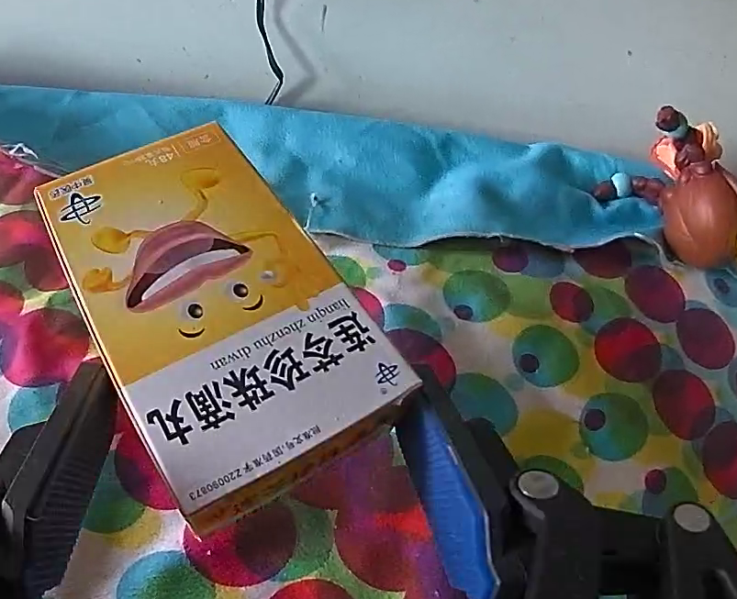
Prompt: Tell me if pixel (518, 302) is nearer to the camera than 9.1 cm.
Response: No.

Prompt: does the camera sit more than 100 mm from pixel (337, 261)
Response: Yes.

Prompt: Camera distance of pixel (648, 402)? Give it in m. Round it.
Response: 0.17 m.

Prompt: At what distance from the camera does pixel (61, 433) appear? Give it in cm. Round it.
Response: 8 cm.

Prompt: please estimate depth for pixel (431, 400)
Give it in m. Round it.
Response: 0.11 m.

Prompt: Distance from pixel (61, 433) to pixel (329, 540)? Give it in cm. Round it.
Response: 8 cm.

